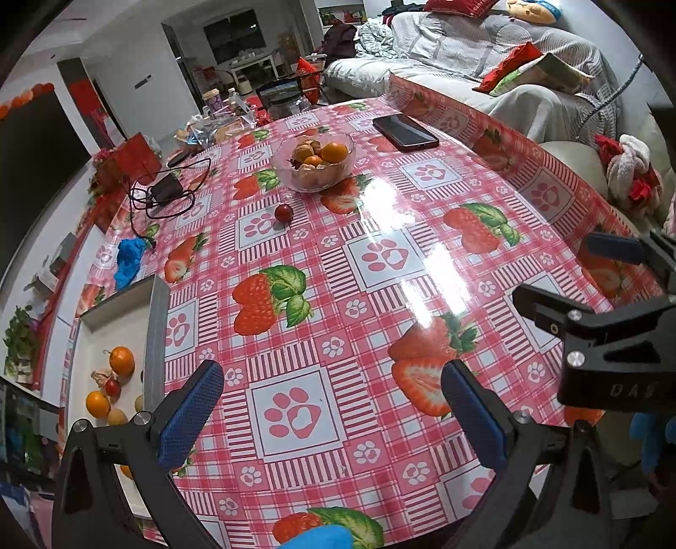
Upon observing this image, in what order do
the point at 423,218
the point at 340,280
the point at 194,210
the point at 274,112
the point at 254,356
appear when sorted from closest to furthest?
the point at 254,356, the point at 340,280, the point at 423,218, the point at 194,210, the point at 274,112

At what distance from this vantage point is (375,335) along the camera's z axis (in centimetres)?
21.5

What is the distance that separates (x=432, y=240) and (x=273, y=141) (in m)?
0.432

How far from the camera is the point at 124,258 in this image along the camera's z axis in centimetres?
36.5

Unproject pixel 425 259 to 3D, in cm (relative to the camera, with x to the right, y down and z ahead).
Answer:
(9.5, -2.9, 24.9)

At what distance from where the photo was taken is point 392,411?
17.8 centimetres

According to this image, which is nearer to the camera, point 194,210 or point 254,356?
point 254,356

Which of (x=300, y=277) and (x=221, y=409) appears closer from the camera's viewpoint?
(x=221, y=409)

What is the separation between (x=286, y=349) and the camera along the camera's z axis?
0.740ft

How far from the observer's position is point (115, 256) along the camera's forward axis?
40.5cm

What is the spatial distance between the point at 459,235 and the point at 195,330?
12.14 inches

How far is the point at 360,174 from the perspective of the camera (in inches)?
13.87

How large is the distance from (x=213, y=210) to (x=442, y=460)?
44.1 cm

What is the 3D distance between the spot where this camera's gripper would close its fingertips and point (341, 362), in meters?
0.083

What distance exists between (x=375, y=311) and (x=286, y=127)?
534 mm

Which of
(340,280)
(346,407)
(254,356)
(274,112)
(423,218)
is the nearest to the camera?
(346,407)

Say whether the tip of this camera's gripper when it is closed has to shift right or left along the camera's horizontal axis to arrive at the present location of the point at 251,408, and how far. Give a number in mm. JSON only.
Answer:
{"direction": "left", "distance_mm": 69}

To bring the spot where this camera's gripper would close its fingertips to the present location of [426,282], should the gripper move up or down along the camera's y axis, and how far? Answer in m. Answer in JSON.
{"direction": "up", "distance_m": 0.040}

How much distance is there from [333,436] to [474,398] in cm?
13.3

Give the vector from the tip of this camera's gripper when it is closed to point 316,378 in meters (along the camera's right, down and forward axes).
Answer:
(-0.012, 0.040, 0.075)

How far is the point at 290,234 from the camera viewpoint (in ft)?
1.011

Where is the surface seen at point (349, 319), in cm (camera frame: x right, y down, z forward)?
(1.6, 2.8, 22.9)

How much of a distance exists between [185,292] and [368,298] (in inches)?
8.90

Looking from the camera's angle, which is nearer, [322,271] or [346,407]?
[346,407]

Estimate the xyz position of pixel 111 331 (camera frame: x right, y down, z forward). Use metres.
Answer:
(-0.332, 0.065, 0.285)

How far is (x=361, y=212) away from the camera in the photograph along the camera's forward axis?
11.97 inches

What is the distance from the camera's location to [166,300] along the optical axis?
28.8 cm
